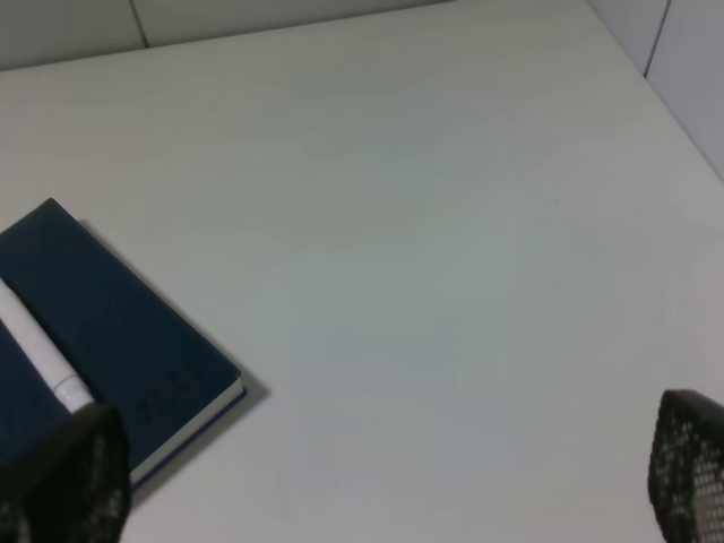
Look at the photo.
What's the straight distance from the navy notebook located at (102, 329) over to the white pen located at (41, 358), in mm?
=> Approx. 38 millimetres.
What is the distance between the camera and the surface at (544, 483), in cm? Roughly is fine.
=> Approx. 38 centimetres.
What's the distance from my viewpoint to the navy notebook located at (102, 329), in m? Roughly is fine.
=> Approx. 0.43 metres.
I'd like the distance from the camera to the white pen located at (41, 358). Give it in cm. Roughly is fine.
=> Approx. 41 centimetres.
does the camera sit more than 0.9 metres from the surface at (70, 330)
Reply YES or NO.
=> NO.
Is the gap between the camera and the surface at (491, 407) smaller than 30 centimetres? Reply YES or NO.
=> NO.
